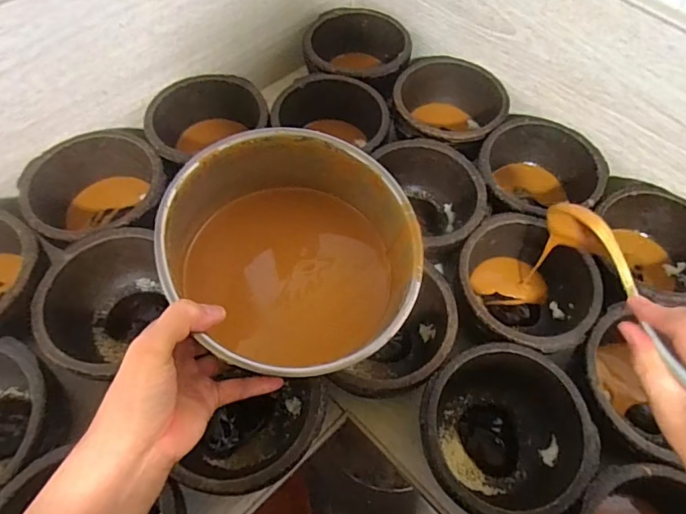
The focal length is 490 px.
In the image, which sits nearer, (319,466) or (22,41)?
(22,41)

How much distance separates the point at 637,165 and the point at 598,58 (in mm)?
136

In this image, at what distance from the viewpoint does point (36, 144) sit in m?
0.550

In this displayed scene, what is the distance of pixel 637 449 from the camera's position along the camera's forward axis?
41.9 cm

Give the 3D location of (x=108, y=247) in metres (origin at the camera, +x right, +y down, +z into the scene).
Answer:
(-0.243, -0.011, 0.522)

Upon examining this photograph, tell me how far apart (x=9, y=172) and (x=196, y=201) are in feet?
0.950

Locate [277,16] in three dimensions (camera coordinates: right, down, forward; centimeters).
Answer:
(-8.7, -32.5, 65.0)

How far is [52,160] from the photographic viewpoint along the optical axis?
0.558 metres

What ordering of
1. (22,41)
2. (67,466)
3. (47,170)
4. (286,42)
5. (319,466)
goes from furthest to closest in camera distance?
(319,466)
(286,42)
(47,170)
(22,41)
(67,466)

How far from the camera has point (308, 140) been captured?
40.0 centimetres

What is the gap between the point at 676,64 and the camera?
0.456 m

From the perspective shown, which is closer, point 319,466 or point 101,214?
point 101,214

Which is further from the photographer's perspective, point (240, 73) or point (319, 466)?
point (319, 466)

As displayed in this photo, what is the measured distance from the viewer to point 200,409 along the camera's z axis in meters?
0.358

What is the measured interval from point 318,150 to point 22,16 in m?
0.301

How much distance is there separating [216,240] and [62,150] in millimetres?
245

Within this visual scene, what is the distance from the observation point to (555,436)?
1.526ft

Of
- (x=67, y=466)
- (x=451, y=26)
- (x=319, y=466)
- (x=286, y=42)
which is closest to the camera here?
(x=67, y=466)

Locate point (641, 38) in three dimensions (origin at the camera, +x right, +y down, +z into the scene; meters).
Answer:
(0.298, -0.218, 0.463)

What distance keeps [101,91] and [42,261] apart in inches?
7.92

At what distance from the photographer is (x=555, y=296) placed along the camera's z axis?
53.8cm

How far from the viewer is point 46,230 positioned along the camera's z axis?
516 mm

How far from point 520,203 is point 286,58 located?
40.5 cm
